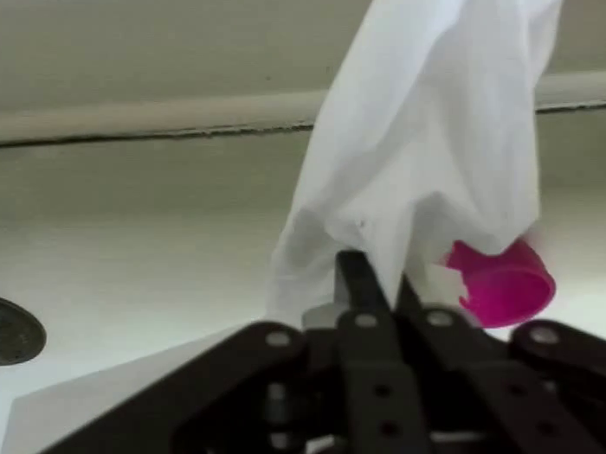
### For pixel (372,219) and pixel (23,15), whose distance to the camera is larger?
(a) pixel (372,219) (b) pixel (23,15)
(b)

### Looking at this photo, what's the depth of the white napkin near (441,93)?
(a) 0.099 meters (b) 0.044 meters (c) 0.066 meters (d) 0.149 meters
(d)

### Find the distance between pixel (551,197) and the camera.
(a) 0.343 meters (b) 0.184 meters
(a)

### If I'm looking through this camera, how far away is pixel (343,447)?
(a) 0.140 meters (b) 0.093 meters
(b)

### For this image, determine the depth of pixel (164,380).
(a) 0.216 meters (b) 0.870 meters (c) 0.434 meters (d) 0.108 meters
(d)

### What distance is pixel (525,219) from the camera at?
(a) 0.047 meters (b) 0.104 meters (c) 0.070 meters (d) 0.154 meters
(d)

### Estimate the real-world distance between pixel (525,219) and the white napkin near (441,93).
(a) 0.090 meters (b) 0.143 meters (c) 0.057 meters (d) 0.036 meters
(d)

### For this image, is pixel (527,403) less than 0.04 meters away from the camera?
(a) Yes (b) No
(b)

